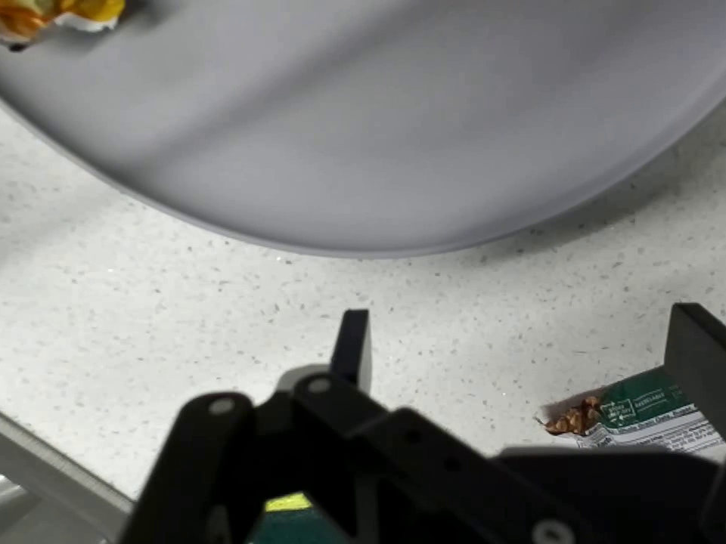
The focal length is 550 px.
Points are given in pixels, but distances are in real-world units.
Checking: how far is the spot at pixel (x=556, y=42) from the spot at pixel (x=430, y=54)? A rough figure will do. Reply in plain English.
distance from the spot at pixel (x=556, y=42) to the spot at pixel (x=430, y=54) is roughly 39 millimetres
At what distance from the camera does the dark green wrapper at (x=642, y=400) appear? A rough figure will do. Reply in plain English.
The z-distance from the camera to the dark green wrapper at (x=642, y=400) is 236 millimetres.
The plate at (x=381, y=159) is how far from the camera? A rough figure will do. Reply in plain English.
Seen from the camera, the plate at (x=381, y=159) lies at a depth of 190 millimetres.
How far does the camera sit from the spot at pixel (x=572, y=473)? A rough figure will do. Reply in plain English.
The camera sees the spot at pixel (x=572, y=473) at a depth of 86 millimetres.
